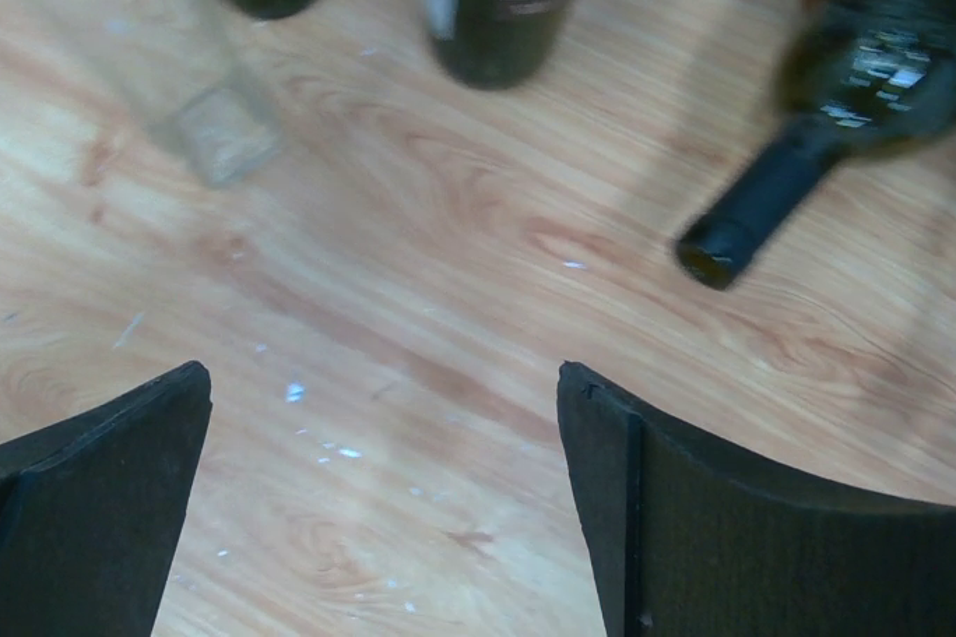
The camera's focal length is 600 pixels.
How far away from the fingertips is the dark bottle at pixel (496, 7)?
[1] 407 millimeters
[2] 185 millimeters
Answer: [2]
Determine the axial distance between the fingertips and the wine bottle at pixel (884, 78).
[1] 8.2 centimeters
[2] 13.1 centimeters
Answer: [2]
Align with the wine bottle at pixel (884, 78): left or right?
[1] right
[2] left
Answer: [1]
